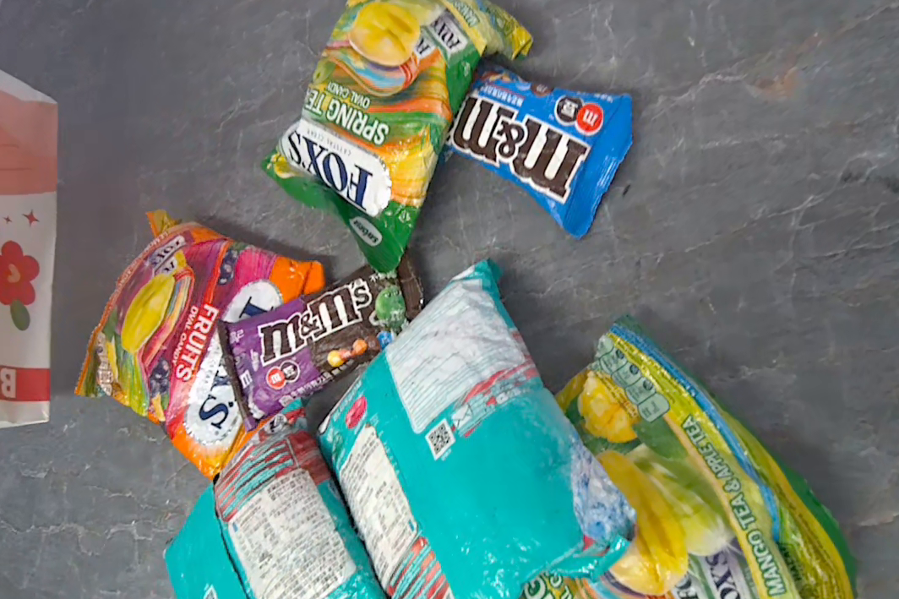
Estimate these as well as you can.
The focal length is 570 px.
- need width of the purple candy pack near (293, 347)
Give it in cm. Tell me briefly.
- 4.5 cm
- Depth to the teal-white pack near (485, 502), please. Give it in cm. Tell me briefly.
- 21.2 cm or so.
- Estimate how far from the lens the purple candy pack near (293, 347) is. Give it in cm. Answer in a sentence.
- I'd say 31.2 cm.
